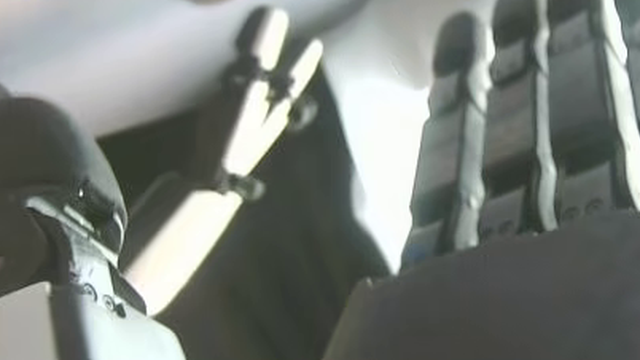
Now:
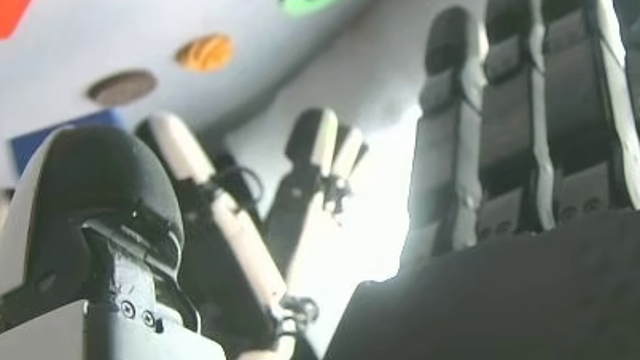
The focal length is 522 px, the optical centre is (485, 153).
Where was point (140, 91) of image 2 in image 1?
out of view
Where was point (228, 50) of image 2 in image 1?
out of view
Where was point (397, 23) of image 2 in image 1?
out of view
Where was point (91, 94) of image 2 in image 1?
out of view
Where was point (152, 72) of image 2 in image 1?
out of view
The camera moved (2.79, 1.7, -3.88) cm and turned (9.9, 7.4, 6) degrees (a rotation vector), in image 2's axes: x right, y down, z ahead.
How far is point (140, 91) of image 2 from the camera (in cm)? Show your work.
Match in image 1: out of view, so can't triangulate
Estimated depth ≈ 40.4 cm
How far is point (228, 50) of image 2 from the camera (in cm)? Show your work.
Match in image 1: out of view, so can't triangulate
Estimated depth ≈ 42.0 cm
